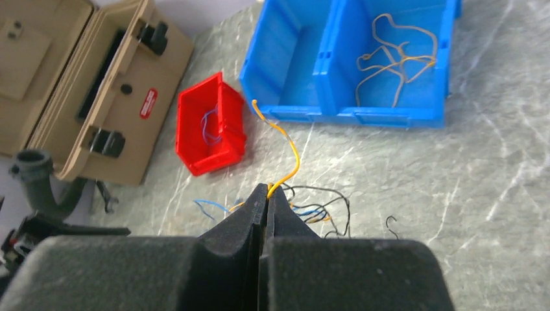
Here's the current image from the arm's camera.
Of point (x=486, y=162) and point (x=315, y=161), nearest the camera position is point (x=486, y=162).
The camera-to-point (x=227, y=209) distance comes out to 0.54 m.
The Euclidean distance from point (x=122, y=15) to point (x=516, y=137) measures 0.85 m.
